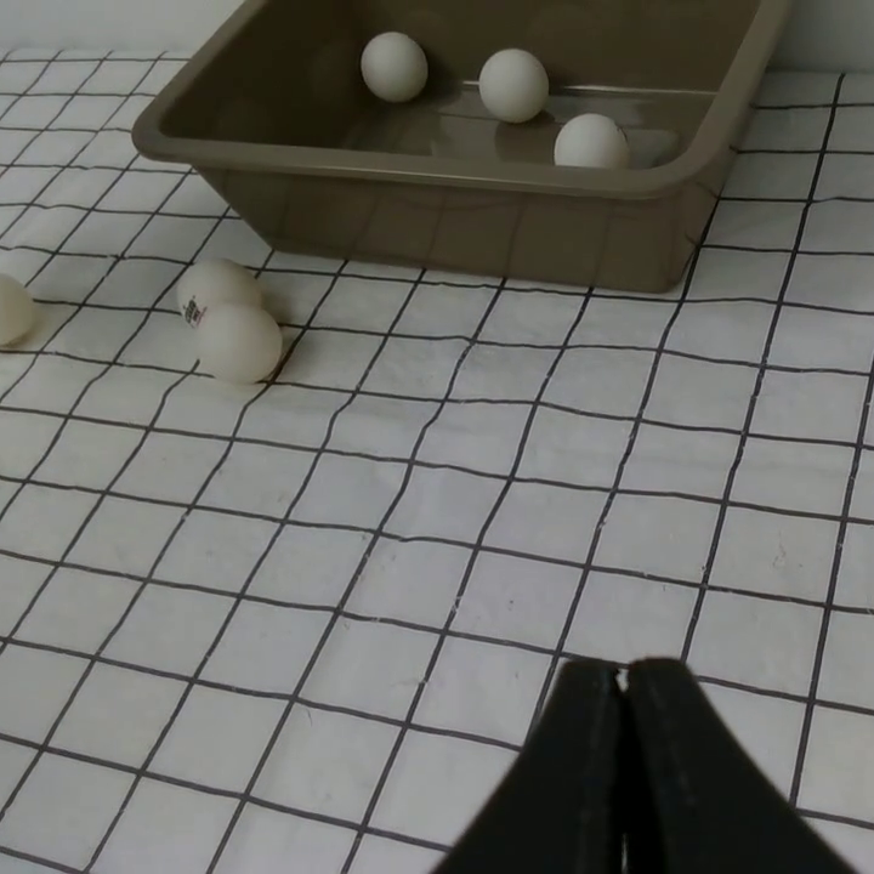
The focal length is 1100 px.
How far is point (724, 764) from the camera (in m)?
0.092
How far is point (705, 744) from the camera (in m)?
0.095
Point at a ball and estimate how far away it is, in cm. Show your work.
Pixel: (511, 83)
Edge pixels: (513, 49), (513, 123)
Size in the image = 123 − 49 = 74 px
Actual size ≈ 4.1 cm
Depth = focal length × actual size ÷ size in the image = 1100 × 4.1 ÷ 74 = 60.9 cm
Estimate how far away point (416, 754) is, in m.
0.403
